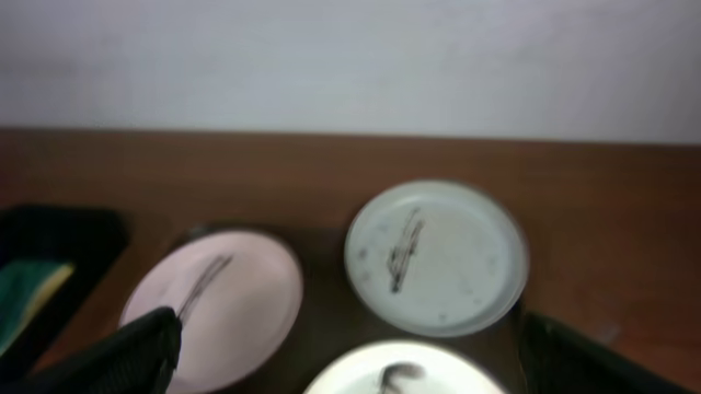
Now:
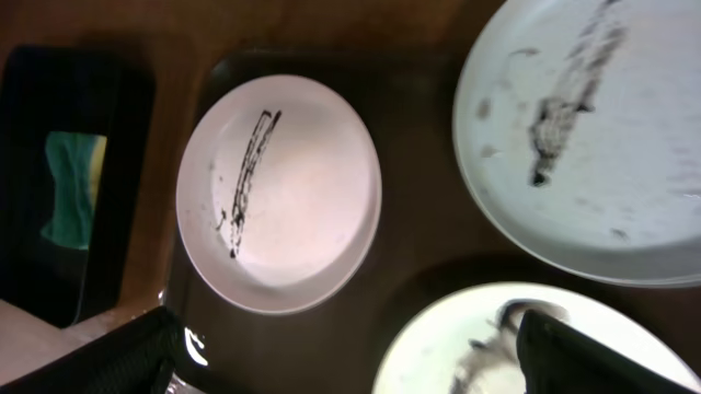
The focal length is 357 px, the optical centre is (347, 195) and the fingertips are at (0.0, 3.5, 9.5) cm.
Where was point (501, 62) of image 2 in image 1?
[369, 232]
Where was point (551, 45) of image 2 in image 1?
[392, 226]
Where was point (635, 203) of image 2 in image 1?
[447, 299]
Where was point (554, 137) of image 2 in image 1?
[400, 267]
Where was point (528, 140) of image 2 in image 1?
[387, 269]
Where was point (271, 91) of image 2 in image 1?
[230, 241]
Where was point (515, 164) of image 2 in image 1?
[381, 282]
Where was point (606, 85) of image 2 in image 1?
[420, 243]
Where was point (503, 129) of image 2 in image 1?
[373, 264]
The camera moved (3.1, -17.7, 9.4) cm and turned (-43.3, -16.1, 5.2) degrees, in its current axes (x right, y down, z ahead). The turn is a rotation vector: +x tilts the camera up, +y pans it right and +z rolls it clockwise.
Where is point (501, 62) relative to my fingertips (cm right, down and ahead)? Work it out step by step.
In image 1: (369, 232)
Lens distortion: small
Corrected for the turn = (369, 232) rotated by (43.3, 16.1, -5.2) degrees = (489, -98)
Shift in y = -98 - 62 = -160 px
Pixels from centre = -98 - 195 = -293 px
Depth = (focal length × move down - pixels from centre × move ahead) / shift = (357 × (-17.7) - (-293) × 9.4) / (-160) = (-6318.9 - (-2754.2)) / (-160) = -3564.7 / (-160) = 22.3 cm
Right of the camera = (x - centre x) × depth / focal length = (501 - 347) × 22.3 / 357 = 9.6 cm
Down from the camera = (y - centre y) × depth / focal length = (62 - 195) × 22.3 / 357 = -8.3 cm
Offset = (right, down, depth) - fingertips = (9.6, -8.3, 22.3) - (0.0, 3.5, 9.5) = (9.6, -11.8, 12.8) cm
Between the fingers? no
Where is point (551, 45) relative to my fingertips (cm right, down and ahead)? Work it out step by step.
In image 1: (392, 226)
Lens distortion: small
Corrected for the turn = (392, 226) rotated by (43.3, 16.1, -5.2) degrees = (525, -116)
Shift in y = -116 - 45 = -161 px
Pixels from centre = -116 - 195 = -311 px
Depth = (focal length × move down - pixels from centre × move ahead) / shift = (357 × (-17.7) - (-311) × 9.4) / (-161) = (-6318.9 - (-2923.4)) / (-161) = -3395.5 / (-161) = 21.1 cm
Right of the camera ≈ 12.2 cm
Down from the camera ≈ -9.0 cm
Offset = (right, down, depth) - fingertips = (12.2, -9.0, 21.1) - (0.0, 3.5, 9.5) = (12.2, -12.5, 11.6) cm
Between the fingers? no
